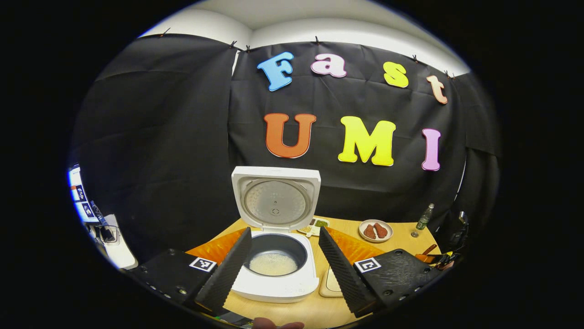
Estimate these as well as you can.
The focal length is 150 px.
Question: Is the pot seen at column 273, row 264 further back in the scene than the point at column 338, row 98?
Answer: No

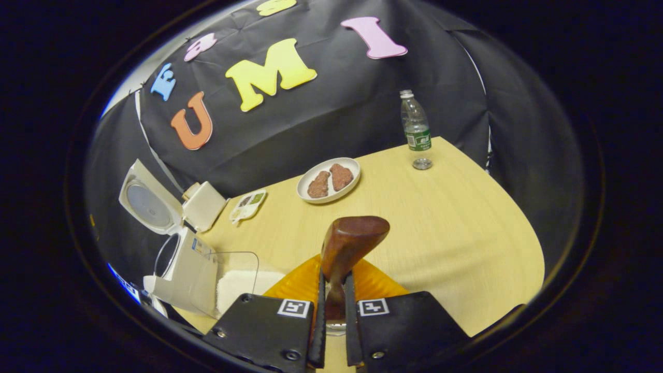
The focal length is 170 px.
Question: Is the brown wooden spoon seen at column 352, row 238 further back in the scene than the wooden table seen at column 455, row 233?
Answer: No

